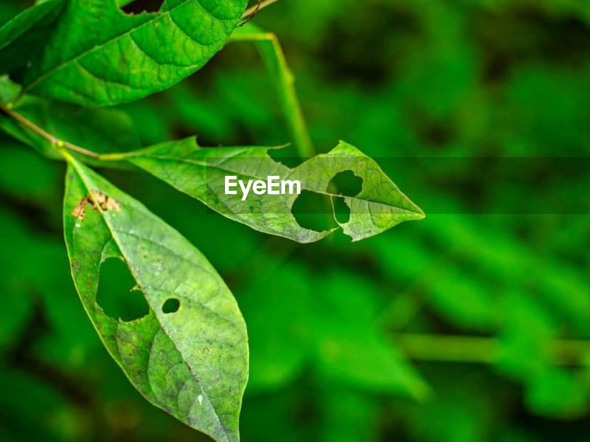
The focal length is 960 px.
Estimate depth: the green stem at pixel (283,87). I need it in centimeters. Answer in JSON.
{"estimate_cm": 30.7}
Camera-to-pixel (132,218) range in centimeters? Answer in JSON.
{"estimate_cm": 24.9}
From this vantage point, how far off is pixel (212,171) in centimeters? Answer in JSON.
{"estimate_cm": 24.7}
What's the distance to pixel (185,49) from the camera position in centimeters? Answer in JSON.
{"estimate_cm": 23.8}
